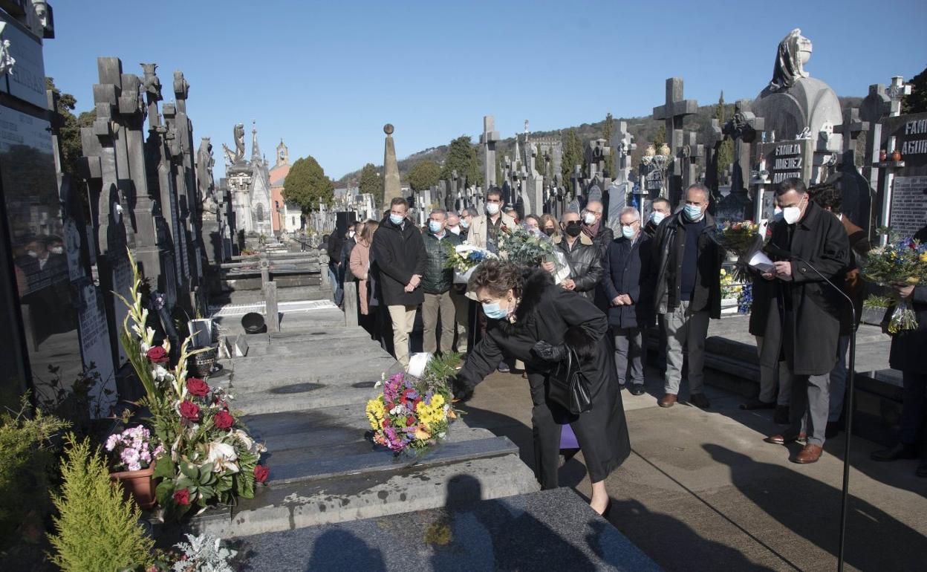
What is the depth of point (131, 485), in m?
3.521
